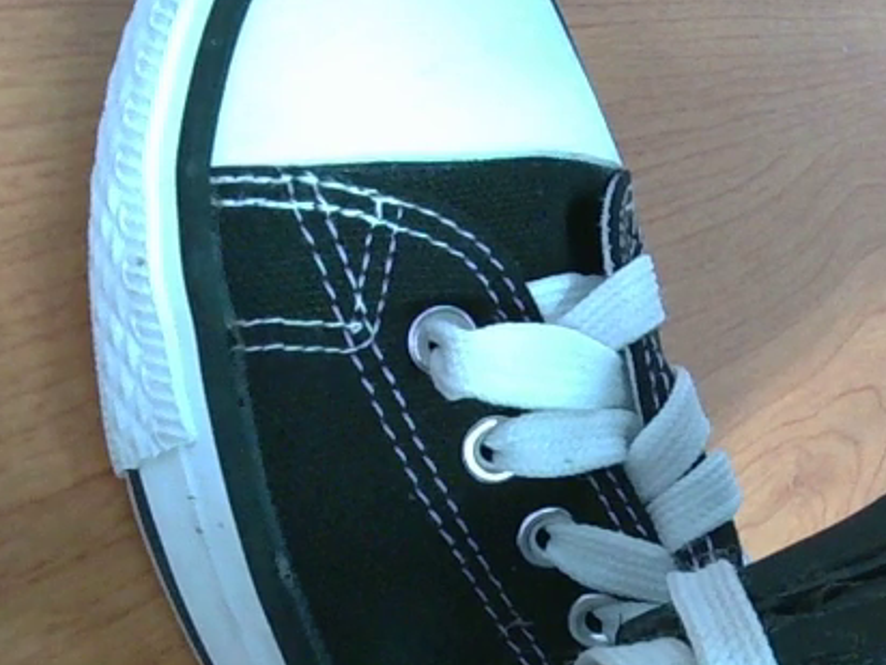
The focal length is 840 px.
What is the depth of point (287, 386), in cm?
10.5
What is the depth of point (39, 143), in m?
0.118
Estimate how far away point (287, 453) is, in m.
0.105
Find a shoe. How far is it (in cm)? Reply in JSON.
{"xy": [407, 431], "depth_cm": 11.3}
